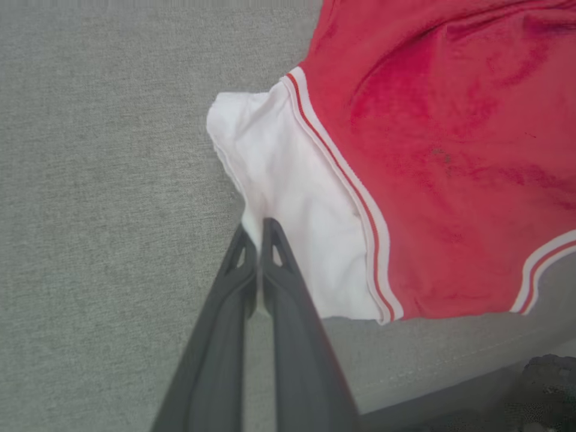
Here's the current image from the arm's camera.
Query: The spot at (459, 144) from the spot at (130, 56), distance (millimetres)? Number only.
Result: 236
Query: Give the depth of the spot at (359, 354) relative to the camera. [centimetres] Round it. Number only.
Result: 17
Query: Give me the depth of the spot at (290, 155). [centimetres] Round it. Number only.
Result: 17
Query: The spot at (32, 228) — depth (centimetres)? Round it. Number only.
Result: 15
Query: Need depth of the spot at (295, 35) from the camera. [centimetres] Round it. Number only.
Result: 22
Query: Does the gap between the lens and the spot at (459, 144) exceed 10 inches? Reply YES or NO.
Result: NO
